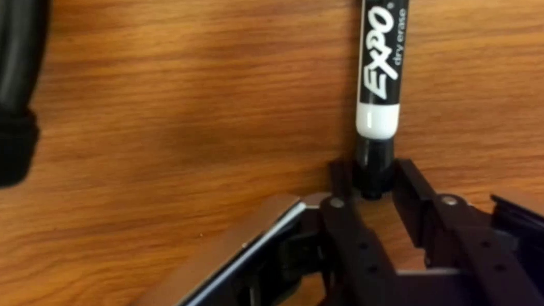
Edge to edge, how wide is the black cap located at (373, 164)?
Maybe 0.7 inches.
